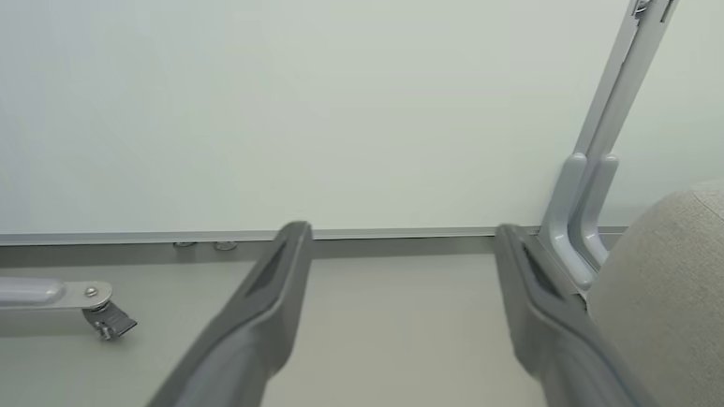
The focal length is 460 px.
Prompt: How far away from the viewer does the point at [243, 361] sit in meters?
Response: about 0.071 m

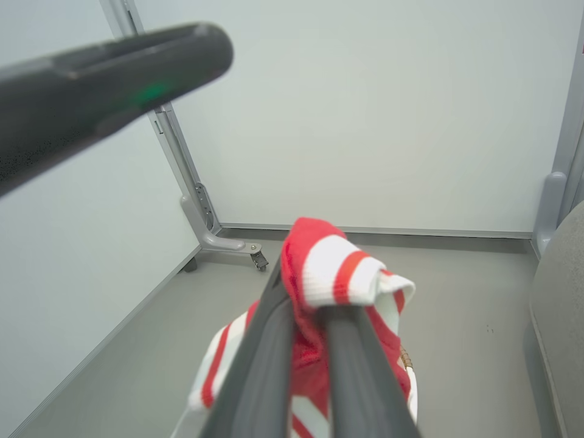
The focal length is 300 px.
Prompt: How far away from the viewer does the point at [247, 213] sit in meters?
Response: about 0.996 m

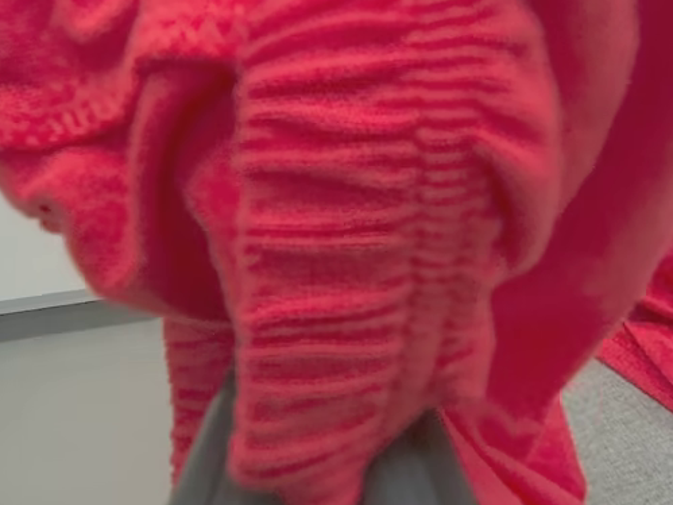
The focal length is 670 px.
Prompt: How far away from the viewer does the point at [80, 492] sit in meters?
Response: about 0.681 m

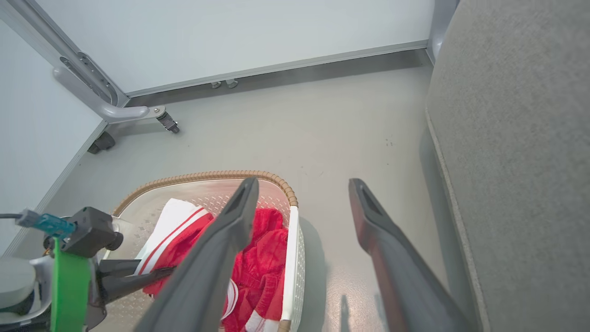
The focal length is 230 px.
Prompt: How far away from the viewer does the point at [446, 211] sit in meters?
Response: about 0.357 m

